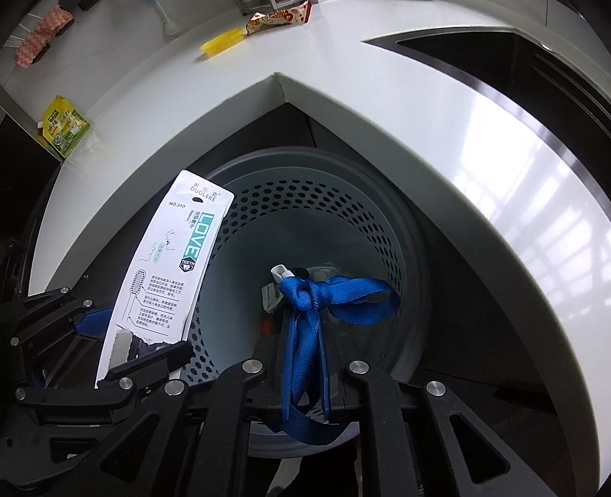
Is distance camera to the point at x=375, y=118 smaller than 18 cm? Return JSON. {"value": true}
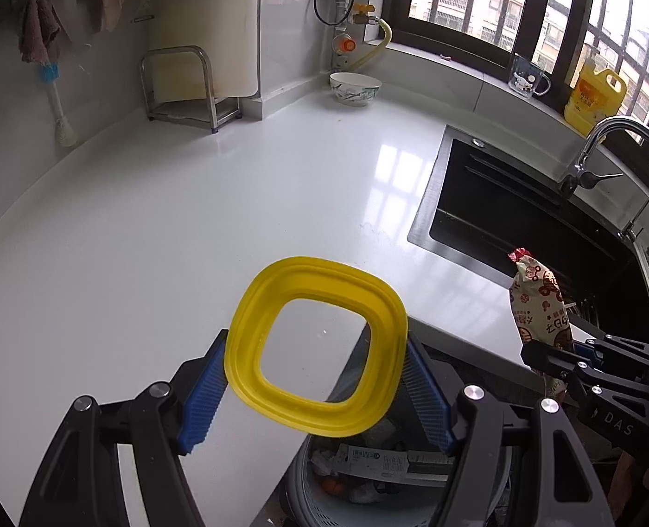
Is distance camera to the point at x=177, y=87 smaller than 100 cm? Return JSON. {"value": true}
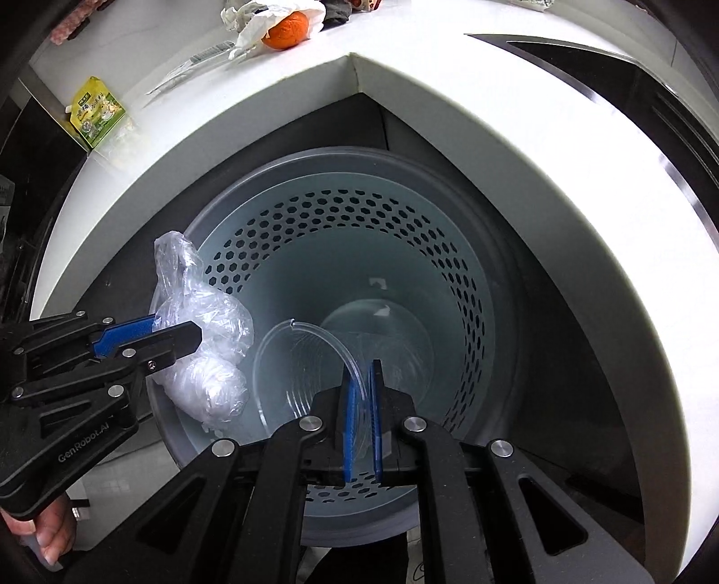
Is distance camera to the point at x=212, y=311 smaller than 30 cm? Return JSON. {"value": true}
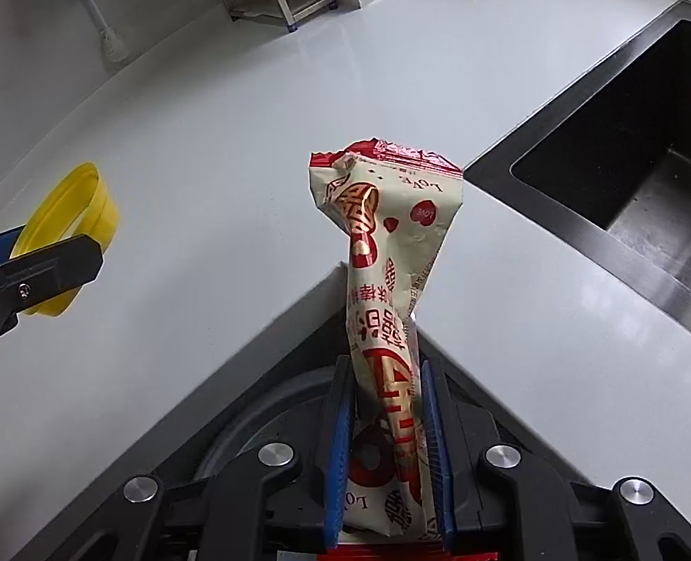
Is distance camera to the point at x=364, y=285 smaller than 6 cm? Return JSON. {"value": false}
